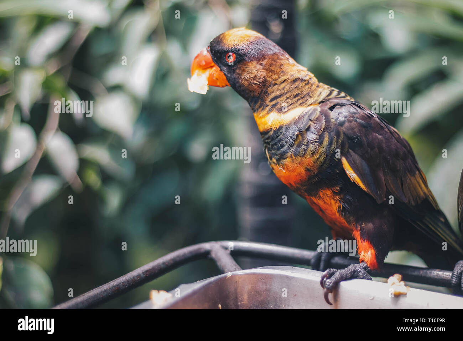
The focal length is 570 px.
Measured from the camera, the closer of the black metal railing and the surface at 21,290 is the black metal railing.
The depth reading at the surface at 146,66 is 41.6 centimetres.
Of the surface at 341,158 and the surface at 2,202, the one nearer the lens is the surface at 341,158.
